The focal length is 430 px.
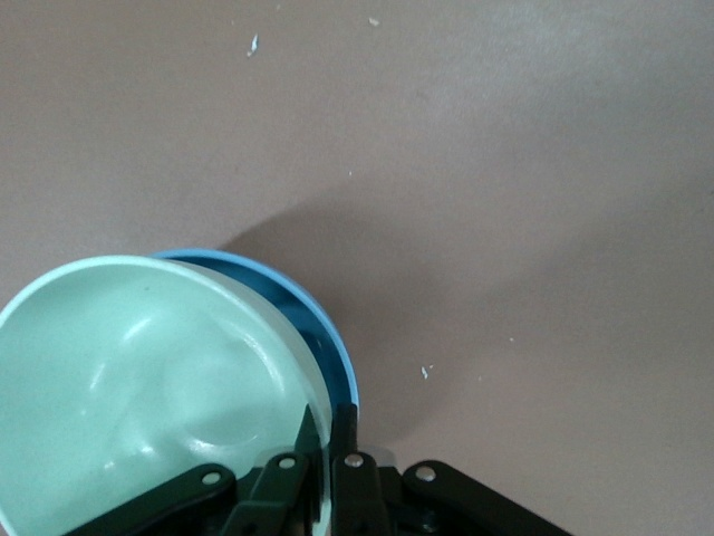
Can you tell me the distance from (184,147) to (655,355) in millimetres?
256

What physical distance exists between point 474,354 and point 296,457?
12.6 centimetres

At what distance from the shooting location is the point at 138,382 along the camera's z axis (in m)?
0.185

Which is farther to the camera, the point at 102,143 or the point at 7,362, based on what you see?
the point at 102,143

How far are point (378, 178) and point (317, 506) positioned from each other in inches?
5.65

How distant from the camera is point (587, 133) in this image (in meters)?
0.201

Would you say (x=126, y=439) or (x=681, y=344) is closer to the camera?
(x=126, y=439)

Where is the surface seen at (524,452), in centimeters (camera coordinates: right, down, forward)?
(8.6, 9.5, 22.3)

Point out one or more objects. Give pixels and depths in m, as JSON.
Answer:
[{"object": "green bowl", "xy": [146, 391], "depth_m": 0.187}]

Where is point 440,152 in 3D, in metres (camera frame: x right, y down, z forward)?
(0.039, -0.056, 0.207)

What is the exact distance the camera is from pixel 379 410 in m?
0.226

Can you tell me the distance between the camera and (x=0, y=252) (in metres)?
0.230

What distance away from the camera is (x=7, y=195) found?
0.225 m

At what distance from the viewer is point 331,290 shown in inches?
8.65

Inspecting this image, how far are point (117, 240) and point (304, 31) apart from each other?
14.1 cm

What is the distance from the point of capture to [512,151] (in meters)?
0.204

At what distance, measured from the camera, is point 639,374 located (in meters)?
0.214

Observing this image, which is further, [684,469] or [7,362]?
[684,469]
